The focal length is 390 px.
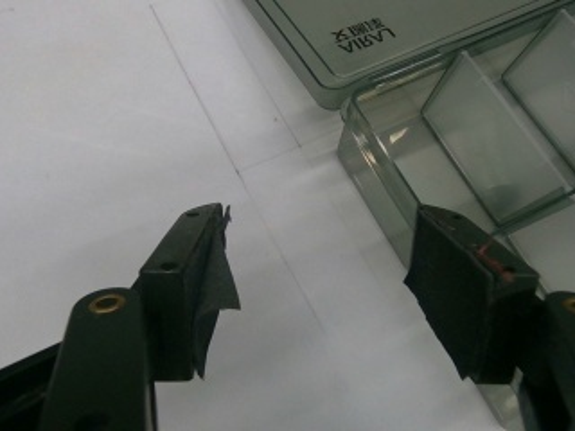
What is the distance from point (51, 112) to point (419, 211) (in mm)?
166

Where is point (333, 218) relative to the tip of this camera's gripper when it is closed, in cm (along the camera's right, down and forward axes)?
(1.2, -0.6, 5.2)

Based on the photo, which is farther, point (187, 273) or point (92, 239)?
point (92, 239)

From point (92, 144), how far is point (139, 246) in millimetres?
53

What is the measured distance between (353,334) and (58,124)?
155 mm

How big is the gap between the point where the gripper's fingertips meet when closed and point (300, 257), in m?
0.046

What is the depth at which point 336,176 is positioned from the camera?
0.563ft

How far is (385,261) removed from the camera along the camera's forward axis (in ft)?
0.526

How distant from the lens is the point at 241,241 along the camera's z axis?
0.523 ft

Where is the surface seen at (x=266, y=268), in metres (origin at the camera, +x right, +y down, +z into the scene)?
(-0.008, 0.021, 0.156)

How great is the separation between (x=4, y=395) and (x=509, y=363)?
0.089 meters

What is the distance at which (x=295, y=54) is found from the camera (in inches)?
6.18

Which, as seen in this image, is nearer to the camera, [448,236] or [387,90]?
[448,236]

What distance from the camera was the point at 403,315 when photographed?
15.4cm

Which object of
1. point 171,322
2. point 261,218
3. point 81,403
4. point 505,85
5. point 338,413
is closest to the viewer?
point 81,403

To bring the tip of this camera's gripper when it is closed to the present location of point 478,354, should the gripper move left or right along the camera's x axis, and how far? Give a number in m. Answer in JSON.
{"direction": "right", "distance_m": 0.029}

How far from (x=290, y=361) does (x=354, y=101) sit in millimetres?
97

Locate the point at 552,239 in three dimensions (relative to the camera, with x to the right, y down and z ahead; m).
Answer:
(0.097, 0.009, 0.144)

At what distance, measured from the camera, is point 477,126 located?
0.507ft

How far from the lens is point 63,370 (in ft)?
0.174

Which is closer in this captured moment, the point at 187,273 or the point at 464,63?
the point at 187,273

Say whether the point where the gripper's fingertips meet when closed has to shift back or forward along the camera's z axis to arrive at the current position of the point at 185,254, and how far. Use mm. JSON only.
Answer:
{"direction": "back", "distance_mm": 36}

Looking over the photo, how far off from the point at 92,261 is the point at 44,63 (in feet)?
0.335

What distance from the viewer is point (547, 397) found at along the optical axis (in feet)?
0.211

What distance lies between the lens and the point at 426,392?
0.145 meters

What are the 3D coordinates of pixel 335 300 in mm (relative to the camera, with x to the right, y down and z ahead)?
(19, 34, 154)

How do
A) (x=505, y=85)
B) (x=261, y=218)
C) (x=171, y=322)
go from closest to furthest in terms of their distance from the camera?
(x=171, y=322) < (x=261, y=218) < (x=505, y=85)
